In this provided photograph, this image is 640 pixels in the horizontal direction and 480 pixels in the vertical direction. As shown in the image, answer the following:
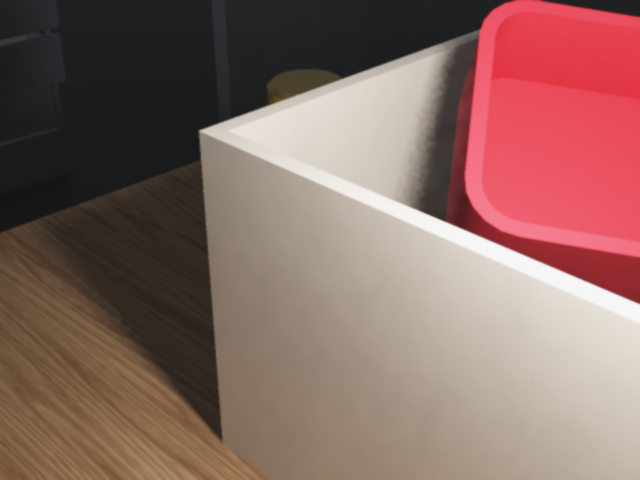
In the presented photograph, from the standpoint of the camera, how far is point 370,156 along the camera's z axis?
63.5 cm

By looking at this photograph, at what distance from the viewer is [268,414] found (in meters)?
0.593

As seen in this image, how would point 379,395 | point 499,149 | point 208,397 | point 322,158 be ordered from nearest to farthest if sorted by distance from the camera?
point 379,395 < point 499,149 < point 322,158 < point 208,397

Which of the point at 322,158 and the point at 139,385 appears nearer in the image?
the point at 322,158

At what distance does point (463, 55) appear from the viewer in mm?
668

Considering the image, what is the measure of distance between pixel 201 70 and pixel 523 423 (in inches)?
135.36

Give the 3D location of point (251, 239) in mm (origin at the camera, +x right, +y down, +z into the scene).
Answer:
(-37, 0, 541)

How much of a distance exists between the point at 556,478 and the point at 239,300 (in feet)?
0.699

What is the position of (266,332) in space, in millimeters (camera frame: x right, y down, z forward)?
(-30, 52, 563)

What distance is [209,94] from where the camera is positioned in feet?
11.609

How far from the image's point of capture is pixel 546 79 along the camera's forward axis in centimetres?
57.6

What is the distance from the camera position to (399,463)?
51.6 cm

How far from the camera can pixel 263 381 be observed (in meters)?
0.584

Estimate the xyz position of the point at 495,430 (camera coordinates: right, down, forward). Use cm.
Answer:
(8.0, 8.7, 45.4)

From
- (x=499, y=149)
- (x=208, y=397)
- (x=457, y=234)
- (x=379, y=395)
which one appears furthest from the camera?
(x=208, y=397)

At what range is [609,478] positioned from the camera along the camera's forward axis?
1.357ft

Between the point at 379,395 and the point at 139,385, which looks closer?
the point at 379,395

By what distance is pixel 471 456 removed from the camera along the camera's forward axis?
47.2 centimetres

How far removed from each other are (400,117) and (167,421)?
0.834 ft

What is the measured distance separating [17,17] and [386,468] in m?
2.313

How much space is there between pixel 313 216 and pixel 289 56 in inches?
83.08

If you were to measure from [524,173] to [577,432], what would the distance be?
6.93 inches

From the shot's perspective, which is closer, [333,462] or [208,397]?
[333,462]
